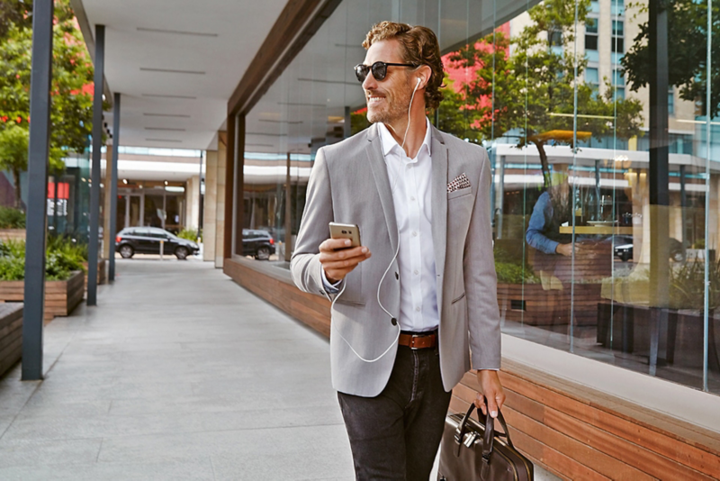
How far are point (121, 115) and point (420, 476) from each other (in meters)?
21.8

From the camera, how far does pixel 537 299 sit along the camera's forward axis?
14.2 ft

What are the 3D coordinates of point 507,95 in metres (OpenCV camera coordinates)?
(0.99, -0.97, 4.74)

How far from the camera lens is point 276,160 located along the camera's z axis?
13070mm

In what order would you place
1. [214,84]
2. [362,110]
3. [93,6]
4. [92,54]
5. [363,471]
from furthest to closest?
[214,84] → [92,54] → [93,6] → [362,110] → [363,471]

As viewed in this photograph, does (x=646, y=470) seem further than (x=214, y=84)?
No

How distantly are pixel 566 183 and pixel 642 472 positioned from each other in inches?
68.4

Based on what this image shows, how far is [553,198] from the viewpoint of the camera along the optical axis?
4.17 meters

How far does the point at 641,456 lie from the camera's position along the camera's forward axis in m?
2.85

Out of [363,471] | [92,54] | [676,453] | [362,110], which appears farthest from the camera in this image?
[92,54]

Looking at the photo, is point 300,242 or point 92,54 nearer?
point 300,242

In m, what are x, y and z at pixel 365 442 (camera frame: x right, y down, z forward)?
(0.02, 0.53, 1.85)

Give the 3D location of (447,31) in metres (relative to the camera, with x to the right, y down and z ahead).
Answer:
(0.70, -1.65, 5.61)

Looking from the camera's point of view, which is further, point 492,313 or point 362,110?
point 362,110

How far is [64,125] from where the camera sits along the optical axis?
40.6 feet

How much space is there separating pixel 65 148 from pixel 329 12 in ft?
19.2

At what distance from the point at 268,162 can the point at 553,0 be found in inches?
399

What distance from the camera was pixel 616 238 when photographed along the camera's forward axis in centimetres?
357

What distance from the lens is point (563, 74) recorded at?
13.4ft

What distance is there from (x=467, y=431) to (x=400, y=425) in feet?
0.63

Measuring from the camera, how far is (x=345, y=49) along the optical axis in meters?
8.83

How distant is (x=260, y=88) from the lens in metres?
14.8

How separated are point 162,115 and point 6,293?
13.1m
